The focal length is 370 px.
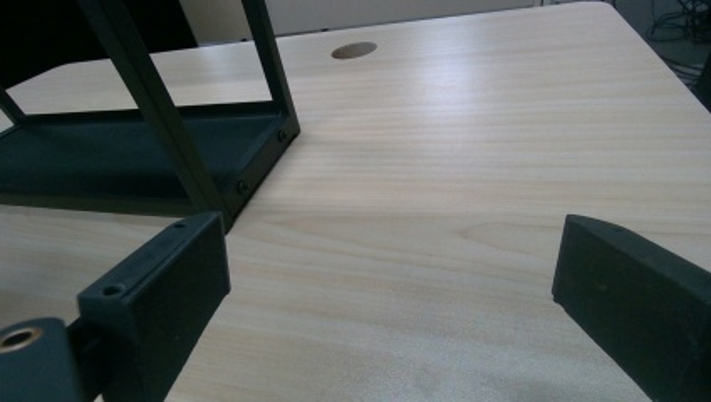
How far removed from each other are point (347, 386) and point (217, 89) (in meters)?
0.199

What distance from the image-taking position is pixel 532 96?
14.6 cm

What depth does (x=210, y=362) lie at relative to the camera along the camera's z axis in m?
0.081

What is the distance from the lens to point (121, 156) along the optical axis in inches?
5.94

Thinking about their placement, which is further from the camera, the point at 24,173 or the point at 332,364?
the point at 24,173

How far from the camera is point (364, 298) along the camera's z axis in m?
0.087

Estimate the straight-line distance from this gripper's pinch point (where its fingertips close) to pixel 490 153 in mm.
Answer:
44

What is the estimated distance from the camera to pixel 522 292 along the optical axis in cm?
8.2

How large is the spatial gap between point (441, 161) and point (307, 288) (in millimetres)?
63

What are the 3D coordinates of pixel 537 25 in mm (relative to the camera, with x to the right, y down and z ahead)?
(103, -99, 204)

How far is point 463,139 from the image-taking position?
130 mm

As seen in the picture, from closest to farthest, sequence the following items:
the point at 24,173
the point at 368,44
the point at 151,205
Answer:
the point at 151,205 → the point at 24,173 → the point at 368,44

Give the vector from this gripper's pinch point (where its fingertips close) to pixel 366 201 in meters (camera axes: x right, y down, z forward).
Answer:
(-0.005, -0.006, 0.001)

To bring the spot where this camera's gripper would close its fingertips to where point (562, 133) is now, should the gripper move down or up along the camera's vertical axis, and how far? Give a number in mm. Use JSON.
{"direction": "up", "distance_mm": 30}

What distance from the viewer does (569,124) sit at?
127 mm

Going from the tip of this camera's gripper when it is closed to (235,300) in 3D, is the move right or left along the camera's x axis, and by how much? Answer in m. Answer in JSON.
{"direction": "left", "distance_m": 0.039}

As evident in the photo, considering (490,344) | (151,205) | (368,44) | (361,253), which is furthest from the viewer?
(368,44)

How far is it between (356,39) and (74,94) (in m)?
0.211

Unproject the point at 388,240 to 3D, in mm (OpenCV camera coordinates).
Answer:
(9, 11, 100)

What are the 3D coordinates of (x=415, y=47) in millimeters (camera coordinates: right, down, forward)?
(35, -88, 209)

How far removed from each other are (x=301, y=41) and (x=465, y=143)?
0.174m

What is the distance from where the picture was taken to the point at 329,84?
18.9 cm

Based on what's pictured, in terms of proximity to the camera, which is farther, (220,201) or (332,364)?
(220,201)

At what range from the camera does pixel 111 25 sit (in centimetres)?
7.4

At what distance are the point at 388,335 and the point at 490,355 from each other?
0.82 inches

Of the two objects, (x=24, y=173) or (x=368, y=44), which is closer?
(x=24, y=173)
